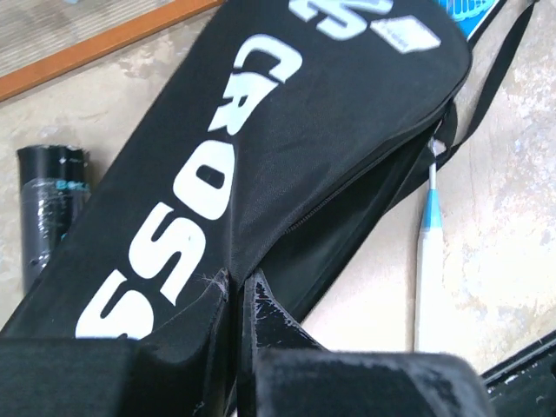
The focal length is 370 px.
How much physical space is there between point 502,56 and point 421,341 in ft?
1.17

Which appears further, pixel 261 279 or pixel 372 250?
pixel 372 250

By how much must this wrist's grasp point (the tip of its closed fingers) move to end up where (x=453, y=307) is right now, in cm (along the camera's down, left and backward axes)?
(8.7, -21.5, -28.5)

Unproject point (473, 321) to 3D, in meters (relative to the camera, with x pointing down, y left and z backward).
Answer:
(0.130, -0.224, -0.432)

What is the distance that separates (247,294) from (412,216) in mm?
368

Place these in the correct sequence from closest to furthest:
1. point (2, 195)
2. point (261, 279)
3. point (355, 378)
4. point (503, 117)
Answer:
point (355, 378)
point (261, 279)
point (2, 195)
point (503, 117)

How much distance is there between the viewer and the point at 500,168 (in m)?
0.46

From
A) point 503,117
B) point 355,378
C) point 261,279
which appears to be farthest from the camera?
point 503,117

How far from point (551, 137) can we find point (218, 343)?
0.53m

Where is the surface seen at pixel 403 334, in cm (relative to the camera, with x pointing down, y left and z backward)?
(14.2, -14.1, -42.4)

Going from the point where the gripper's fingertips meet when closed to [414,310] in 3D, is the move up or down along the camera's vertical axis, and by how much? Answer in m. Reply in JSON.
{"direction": "down", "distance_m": 0.090}

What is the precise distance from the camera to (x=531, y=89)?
0.47 metres

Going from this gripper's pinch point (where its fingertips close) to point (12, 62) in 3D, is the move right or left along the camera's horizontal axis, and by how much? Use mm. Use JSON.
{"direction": "left", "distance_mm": 295}

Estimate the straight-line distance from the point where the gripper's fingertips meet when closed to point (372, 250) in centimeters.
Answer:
30.9

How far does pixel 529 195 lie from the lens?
1.492 ft

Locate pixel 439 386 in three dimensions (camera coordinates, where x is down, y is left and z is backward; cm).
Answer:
(1.5, -1.4, -3.2)

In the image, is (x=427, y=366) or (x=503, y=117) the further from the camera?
(x=503, y=117)

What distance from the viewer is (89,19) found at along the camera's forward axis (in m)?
0.43

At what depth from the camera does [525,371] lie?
0.43 m

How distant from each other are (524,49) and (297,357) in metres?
0.58

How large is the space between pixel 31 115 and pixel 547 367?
25.81 inches

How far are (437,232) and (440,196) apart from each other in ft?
0.17

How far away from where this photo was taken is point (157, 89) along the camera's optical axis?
43.2cm

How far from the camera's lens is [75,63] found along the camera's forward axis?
41.0 centimetres

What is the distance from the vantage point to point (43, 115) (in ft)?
1.37

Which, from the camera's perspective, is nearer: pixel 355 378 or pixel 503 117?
pixel 355 378

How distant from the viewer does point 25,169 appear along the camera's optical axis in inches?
13.72
